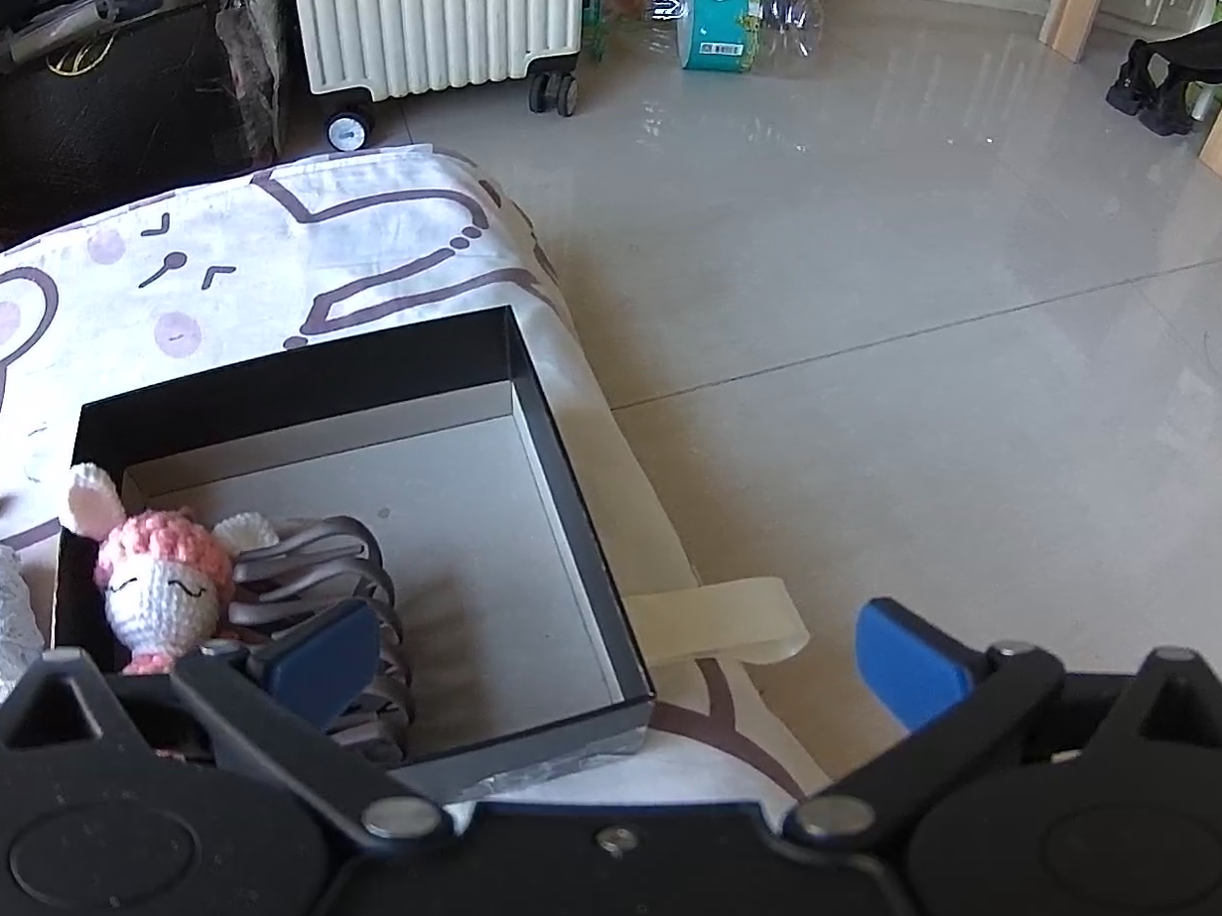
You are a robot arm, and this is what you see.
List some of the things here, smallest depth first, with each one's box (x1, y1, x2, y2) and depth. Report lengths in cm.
- pink crochet doll: [61, 464, 277, 674]; 21.8 cm
- coiled gray cable: [228, 515, 415, 765]; 24.3 cm
- black open box: [53, 308, 653, 803]; 34.2 cm

